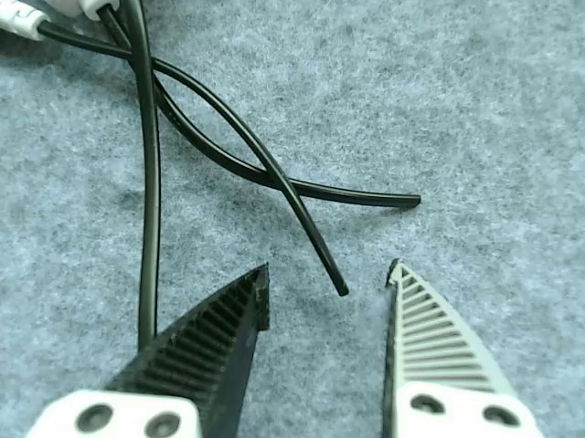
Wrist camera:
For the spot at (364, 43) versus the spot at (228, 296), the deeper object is the spot at (364, 43).
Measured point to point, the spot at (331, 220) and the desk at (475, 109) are 0.06m apart.
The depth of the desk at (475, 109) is 0.13m.
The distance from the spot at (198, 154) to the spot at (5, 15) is 0.07m.
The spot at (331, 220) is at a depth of 0.13m.
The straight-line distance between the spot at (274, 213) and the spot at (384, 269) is 0.04m.
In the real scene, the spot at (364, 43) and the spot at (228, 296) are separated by 0.09m, point to point.
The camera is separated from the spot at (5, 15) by 0.13m.
